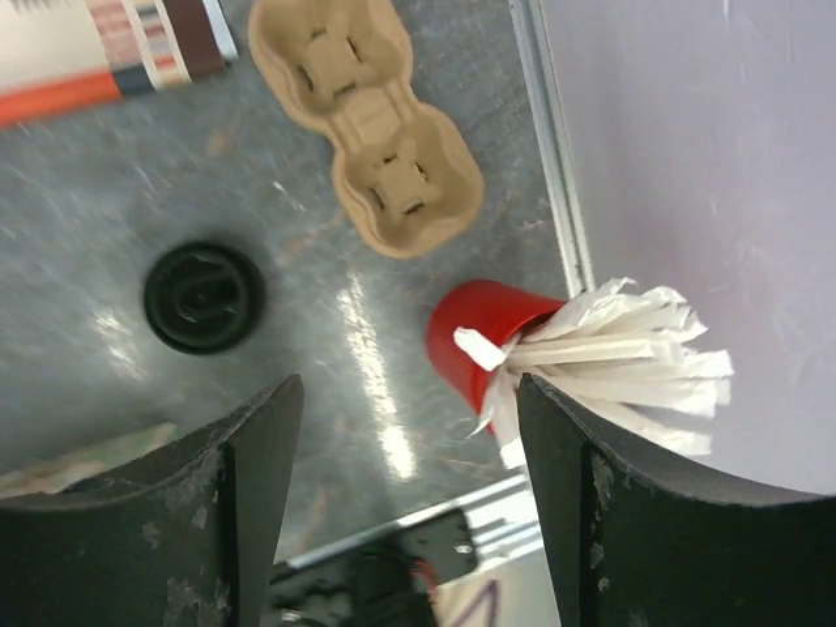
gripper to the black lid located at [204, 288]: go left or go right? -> left
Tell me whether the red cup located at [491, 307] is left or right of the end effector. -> right
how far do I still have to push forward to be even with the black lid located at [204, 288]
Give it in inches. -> 7.2
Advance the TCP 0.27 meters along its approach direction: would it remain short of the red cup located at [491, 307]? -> no
